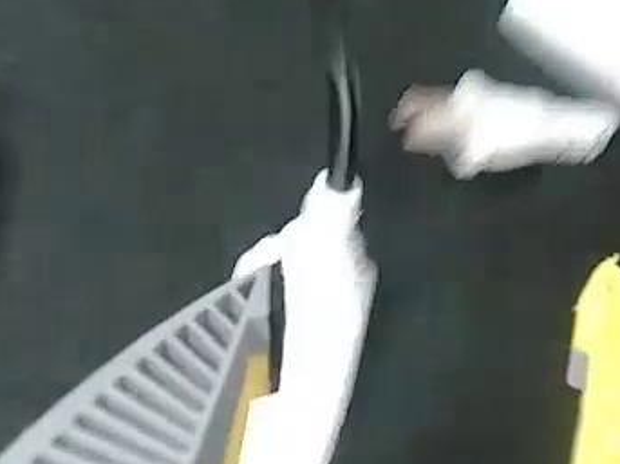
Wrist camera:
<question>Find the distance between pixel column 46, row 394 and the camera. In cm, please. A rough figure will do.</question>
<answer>20cm.</answer>
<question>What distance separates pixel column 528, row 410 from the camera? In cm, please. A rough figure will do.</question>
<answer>21cm.</answer>
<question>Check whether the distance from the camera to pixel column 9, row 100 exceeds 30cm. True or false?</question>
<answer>False.</answer>
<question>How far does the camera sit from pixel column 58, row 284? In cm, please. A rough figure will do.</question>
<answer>20cm.</answer>
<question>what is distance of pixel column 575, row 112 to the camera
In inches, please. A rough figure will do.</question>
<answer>8in.</answer>
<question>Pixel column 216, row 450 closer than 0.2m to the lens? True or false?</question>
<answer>True.</answer>
